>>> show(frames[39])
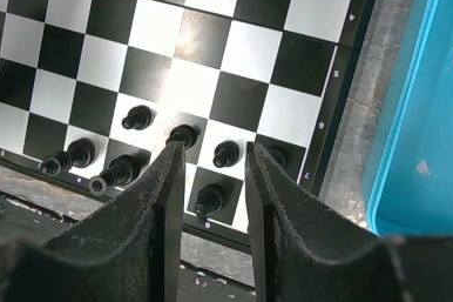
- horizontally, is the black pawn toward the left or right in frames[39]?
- Left
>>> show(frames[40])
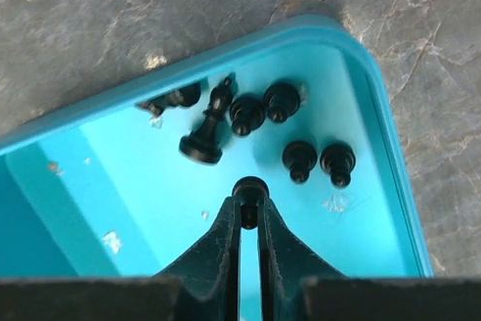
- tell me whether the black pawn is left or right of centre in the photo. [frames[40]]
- Right
